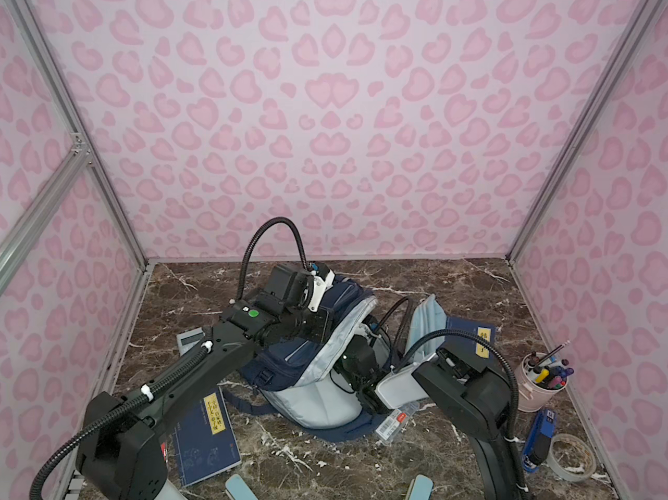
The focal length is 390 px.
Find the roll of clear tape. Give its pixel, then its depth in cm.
(572, 458), 84.4 cm
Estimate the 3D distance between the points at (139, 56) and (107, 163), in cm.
29.3
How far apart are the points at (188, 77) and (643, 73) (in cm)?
94.7
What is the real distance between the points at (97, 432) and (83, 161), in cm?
71.6
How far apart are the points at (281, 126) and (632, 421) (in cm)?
102.8
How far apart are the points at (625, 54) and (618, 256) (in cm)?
41.5
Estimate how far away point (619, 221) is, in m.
0.860
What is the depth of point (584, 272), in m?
0.973
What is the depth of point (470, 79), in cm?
87.1
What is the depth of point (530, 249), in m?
1.193
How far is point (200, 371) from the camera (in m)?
0.499
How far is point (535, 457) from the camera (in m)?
0.794
